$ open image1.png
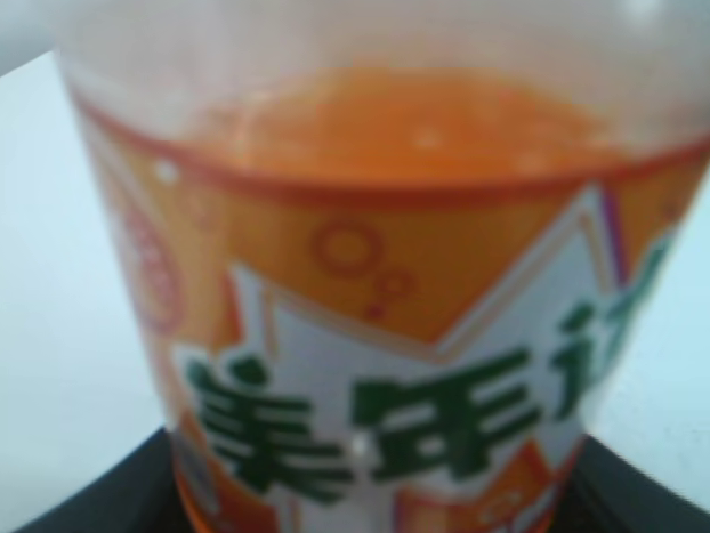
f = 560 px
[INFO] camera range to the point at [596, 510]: 74 mm
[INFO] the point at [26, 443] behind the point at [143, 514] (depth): 118 mm
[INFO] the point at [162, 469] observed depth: 84 mm
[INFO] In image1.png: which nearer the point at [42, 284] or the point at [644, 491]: the point at [644, 491]
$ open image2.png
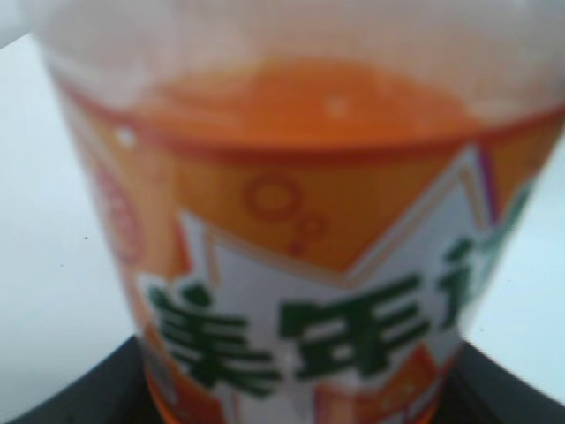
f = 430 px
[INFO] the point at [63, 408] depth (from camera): 70 mm
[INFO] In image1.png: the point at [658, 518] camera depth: 70 mm
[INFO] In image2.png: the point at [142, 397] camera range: 81 mm
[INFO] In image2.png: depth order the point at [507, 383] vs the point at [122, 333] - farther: the point at [122, 333]
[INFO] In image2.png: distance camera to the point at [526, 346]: 191 mm
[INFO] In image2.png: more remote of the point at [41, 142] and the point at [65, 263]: the point at [41, 142]
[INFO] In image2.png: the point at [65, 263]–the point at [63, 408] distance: 172 mm
